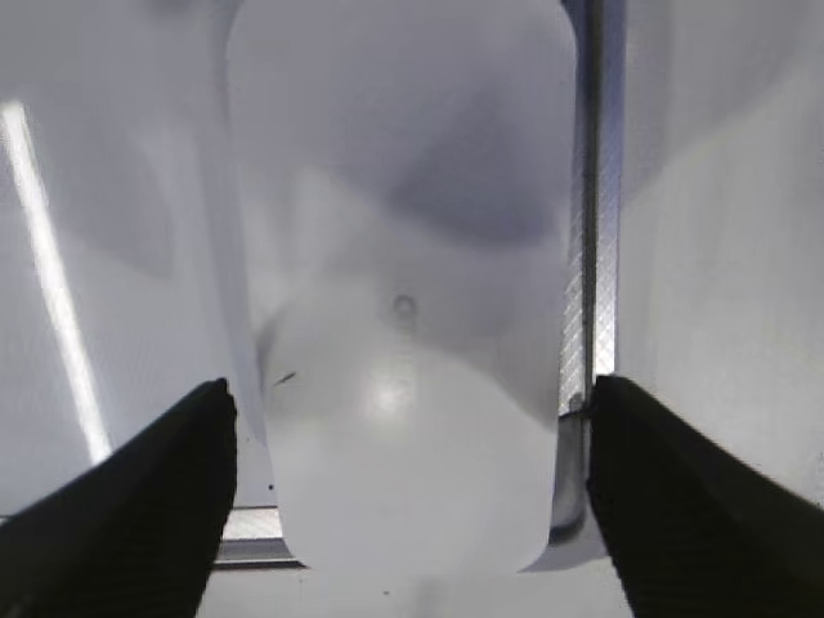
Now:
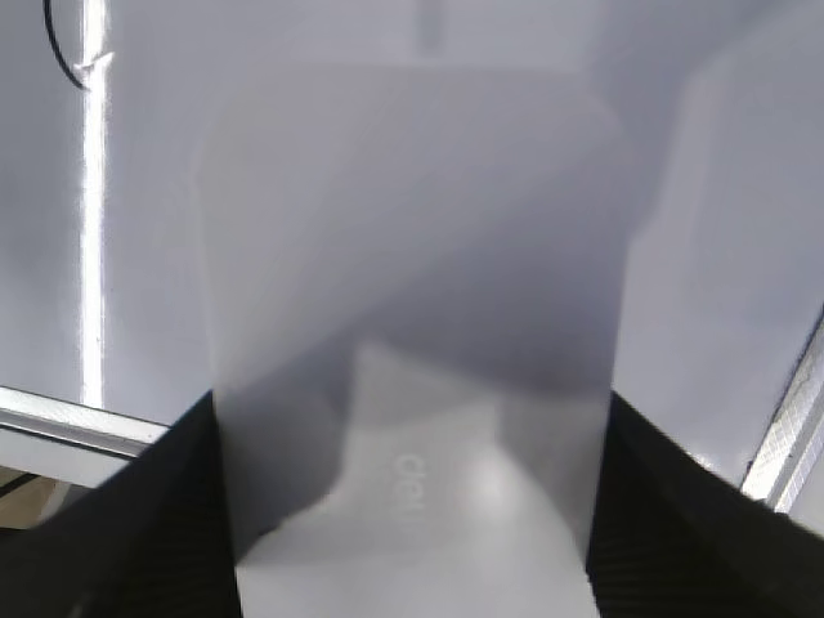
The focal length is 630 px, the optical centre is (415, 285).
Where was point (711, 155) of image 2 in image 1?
out of view
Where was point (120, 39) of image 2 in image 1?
out of view
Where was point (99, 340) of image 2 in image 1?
out of view
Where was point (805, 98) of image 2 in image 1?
out of view
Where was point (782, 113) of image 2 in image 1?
out of view
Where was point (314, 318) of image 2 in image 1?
out of view
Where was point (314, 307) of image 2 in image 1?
out of view
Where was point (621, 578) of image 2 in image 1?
on the gripper
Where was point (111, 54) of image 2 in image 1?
out of view
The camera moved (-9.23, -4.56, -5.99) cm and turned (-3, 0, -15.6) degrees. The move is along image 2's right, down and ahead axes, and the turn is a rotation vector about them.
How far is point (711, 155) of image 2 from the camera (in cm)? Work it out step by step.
In image 1: out of view, so can't triangulate
Depth by eye ≈ 19.2 cm
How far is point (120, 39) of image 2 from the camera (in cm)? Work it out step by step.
In image 1: out of view, so can't triangulate
Depth by eye ≈ 20.8 cm
